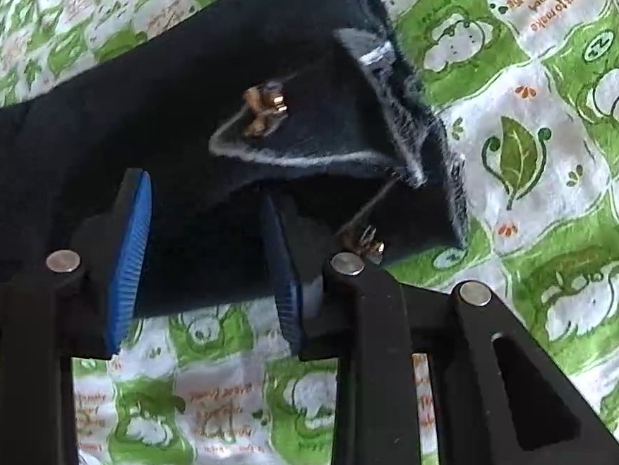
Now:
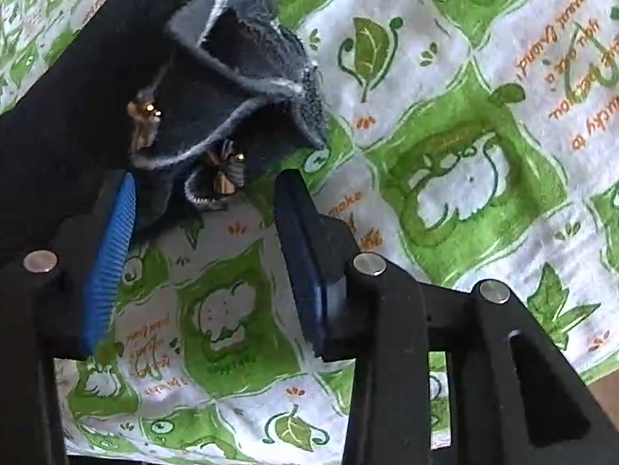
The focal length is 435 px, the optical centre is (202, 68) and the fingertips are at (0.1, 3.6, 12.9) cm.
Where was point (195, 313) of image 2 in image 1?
[287, 389]
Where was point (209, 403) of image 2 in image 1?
out of view
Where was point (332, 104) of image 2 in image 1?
[477, 206]
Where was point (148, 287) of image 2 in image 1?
[225, 351]
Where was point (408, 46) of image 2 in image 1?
[556, 162]
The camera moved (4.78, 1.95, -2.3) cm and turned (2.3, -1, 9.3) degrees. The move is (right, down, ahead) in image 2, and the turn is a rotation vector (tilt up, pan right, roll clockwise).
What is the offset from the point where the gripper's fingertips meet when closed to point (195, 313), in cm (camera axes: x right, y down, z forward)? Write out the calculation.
Same point in image 1: (287, 389)
Lens distortion: too large to triangulate
Depth by eye: about 12.7 cm
Right of the camera: about -0.2 cm
Down from the camera: about 8.1 cm
Offset = (right, down, depth) - fingertips = (-0.2, 8.1, 12.7) - (0.1, 3.6, 12.9) = (-0.3, 4.5, -0.2) cm
Between the fingers? no
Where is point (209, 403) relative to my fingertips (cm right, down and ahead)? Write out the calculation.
Same point in image 1: out of view, so can't triangulate
Depth by eye: about 11.0 cm
Right of the camera: about 0.2 cm
Down from the camera: about 10.9 cm
Offset = (right, down, depth) - fingertips = (0.2, 10.9, 11.0) - (0.1, 3.6, 12.9) = (0.1, 7.3, -1.9) cm
Between the fingers? no
